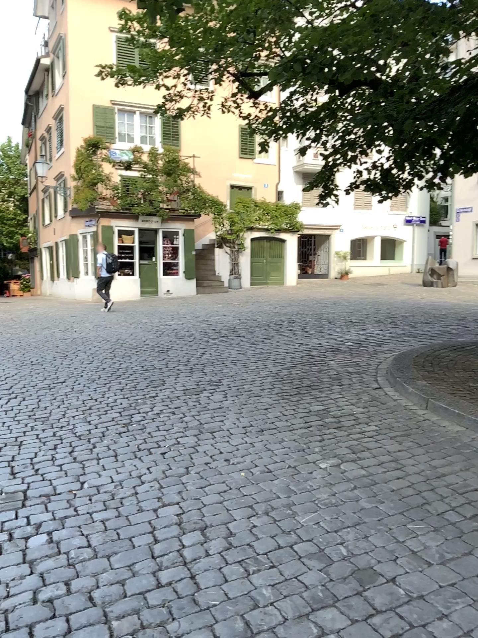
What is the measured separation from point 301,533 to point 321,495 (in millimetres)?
455

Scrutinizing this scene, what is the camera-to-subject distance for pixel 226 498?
10.4ft

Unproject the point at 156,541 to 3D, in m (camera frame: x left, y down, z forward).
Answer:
(0.43, 1.15, 2.72)

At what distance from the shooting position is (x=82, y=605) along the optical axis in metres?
2.24

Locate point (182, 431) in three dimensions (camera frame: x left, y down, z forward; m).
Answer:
(0.49, 0.95, 4.42)

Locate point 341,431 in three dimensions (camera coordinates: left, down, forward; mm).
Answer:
(-821, 925, 4309)

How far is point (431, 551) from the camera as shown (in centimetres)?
260

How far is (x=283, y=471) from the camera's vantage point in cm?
356

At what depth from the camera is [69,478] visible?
11.6 ft

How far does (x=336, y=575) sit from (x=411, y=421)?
7.65ft

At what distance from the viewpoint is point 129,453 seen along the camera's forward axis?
394 cm

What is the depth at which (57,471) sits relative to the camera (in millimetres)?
3652

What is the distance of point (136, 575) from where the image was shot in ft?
8.00

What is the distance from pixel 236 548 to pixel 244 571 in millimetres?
189

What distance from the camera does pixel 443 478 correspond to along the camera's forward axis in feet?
11.1
